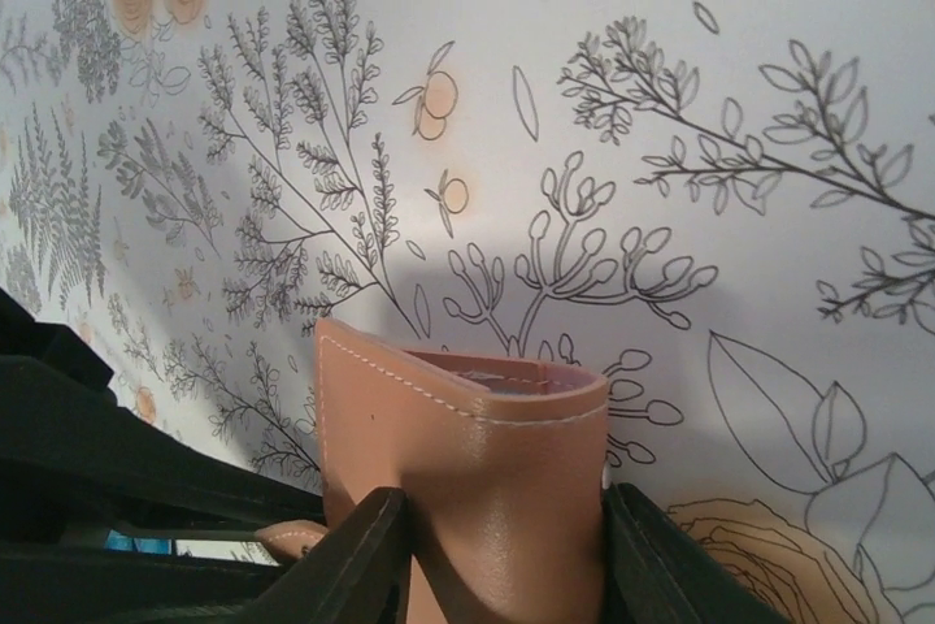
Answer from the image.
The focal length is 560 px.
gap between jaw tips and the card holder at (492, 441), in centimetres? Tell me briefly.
From the end effector fingertips to the card holder at (492, 441) it is 2.8 cm.

